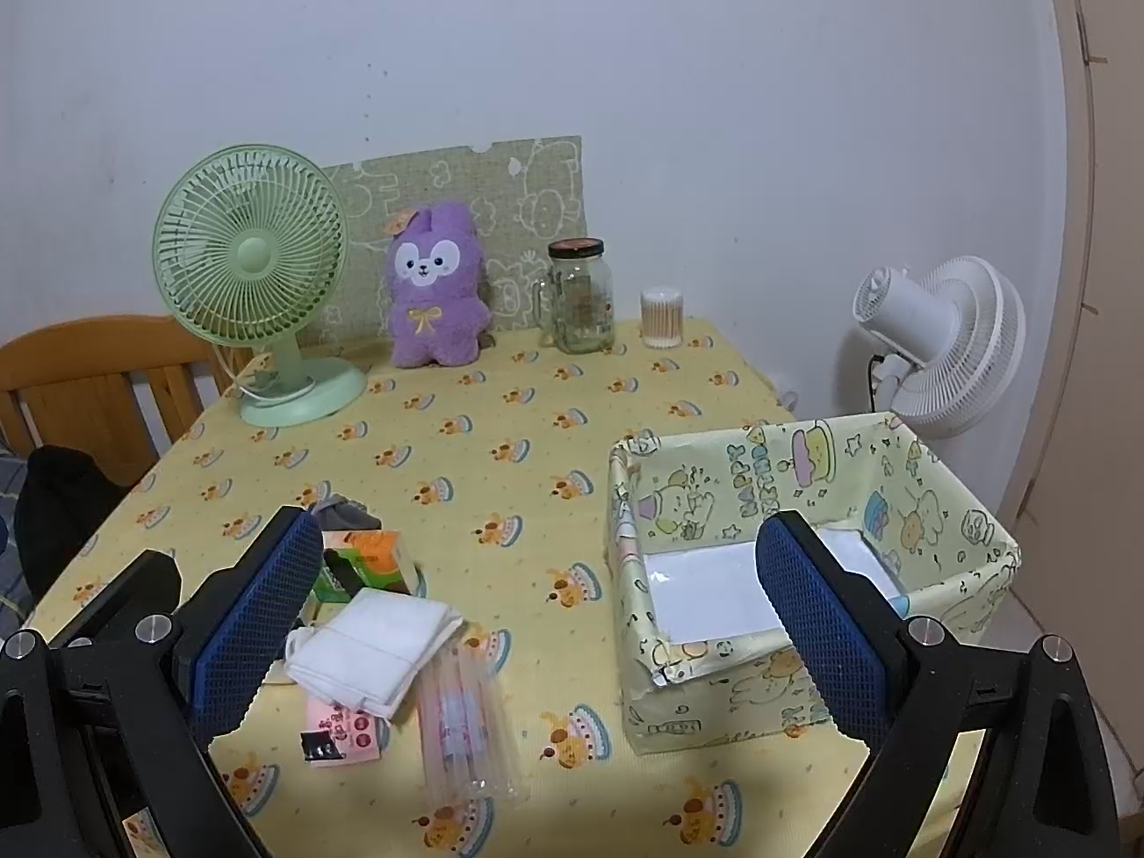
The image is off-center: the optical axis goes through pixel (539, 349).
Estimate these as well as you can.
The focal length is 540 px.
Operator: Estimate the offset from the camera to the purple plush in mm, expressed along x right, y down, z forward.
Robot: -123, -58, 684
